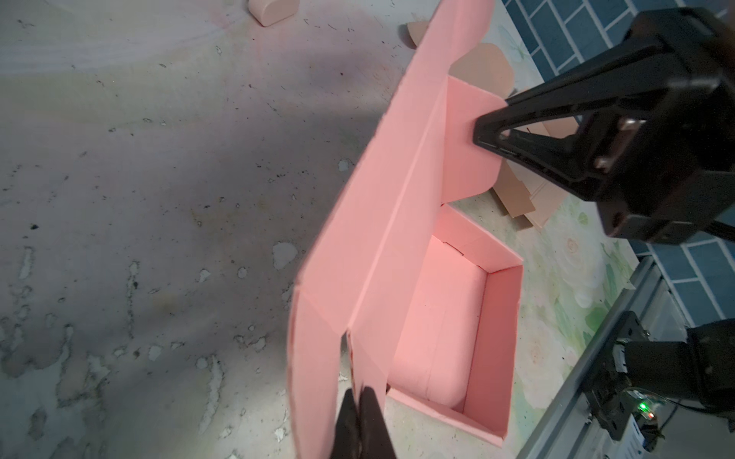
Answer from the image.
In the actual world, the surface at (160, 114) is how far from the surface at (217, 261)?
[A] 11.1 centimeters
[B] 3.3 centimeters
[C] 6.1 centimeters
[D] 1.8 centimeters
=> [A]
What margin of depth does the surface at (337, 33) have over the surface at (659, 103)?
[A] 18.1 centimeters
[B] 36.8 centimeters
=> [A]
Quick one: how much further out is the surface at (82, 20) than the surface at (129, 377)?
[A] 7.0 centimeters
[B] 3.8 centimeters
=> [B]
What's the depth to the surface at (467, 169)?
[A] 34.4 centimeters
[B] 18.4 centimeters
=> [B]
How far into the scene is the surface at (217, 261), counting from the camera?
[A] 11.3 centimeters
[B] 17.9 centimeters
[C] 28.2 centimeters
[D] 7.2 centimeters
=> [B]
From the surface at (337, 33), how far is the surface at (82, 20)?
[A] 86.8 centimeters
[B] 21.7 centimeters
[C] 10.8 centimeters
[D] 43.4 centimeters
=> [B]
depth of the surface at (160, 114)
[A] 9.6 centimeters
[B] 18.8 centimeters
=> [B]
